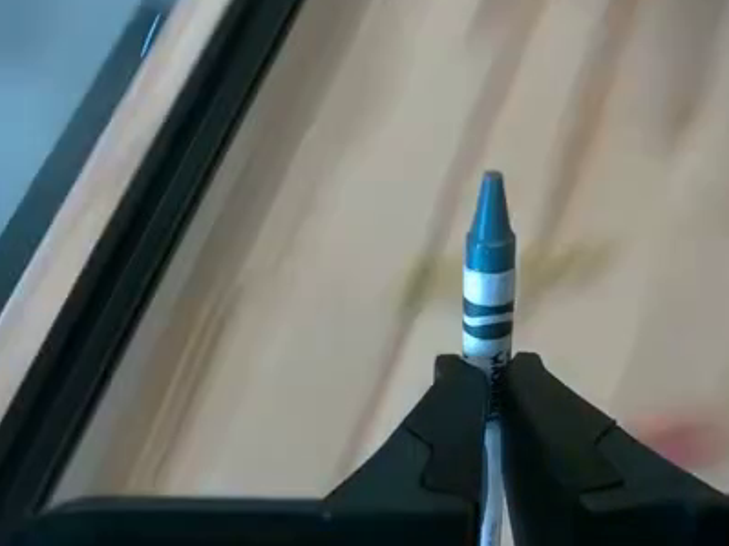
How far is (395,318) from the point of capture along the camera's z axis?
0.239 metres

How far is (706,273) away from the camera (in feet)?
0.819

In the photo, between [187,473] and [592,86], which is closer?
[187,473]

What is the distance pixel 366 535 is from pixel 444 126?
23.7cm

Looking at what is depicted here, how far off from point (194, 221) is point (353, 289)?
0.067 meters

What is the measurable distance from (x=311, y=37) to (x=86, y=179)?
0.107 meters

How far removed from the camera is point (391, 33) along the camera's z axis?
0.261 meters

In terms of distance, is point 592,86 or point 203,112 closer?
point 203,112

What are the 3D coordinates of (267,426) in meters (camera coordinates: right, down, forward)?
(-0.036, 0.058, 0.229)

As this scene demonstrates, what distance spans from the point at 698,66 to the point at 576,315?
0.140 m

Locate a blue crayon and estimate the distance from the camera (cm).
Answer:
(486, 247), 9.0 cm

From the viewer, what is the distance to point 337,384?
0.233 m

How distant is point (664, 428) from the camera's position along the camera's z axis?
0.774 ft

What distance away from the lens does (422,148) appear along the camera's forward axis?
0.828 feet

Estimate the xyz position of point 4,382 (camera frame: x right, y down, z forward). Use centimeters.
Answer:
(-12.1, 3.7, 21.6)

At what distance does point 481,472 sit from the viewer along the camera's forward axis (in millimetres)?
63

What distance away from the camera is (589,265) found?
0.810 ft
